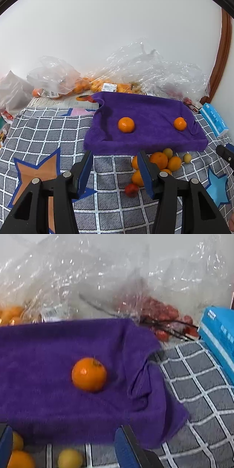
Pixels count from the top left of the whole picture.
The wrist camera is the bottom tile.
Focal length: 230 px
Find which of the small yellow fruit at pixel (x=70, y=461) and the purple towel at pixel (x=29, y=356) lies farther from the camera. the purple towel
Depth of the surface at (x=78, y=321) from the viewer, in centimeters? ~38.3 cm
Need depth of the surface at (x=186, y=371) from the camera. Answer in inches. ~13.3 in
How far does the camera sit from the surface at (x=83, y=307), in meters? ~0.393 m
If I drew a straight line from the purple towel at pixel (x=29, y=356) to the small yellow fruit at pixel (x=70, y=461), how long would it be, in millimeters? ~207 mm
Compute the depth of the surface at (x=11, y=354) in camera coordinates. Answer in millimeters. ~354 mm
